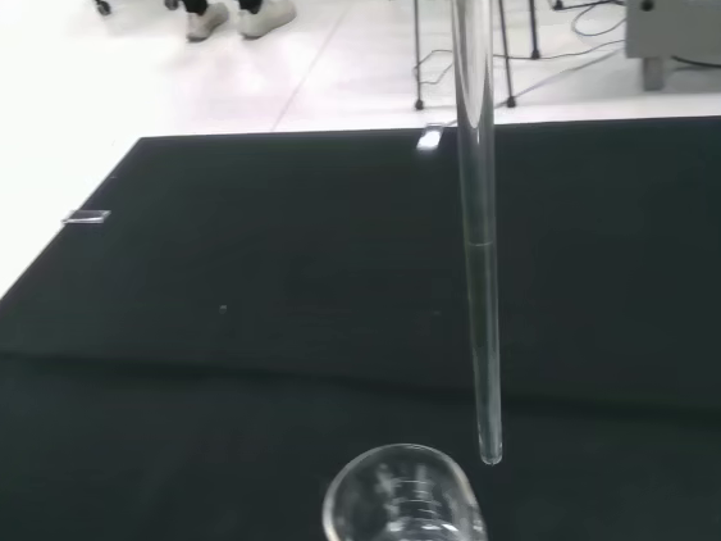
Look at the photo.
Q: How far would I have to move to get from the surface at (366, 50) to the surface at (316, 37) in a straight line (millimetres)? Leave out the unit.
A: 263
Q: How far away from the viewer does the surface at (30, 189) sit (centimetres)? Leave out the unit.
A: 241.9
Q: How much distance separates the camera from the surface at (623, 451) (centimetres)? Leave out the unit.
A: 47.2
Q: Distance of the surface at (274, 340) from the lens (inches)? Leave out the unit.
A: 23.8
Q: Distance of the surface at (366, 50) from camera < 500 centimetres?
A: Yes.
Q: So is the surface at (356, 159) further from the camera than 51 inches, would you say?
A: No.
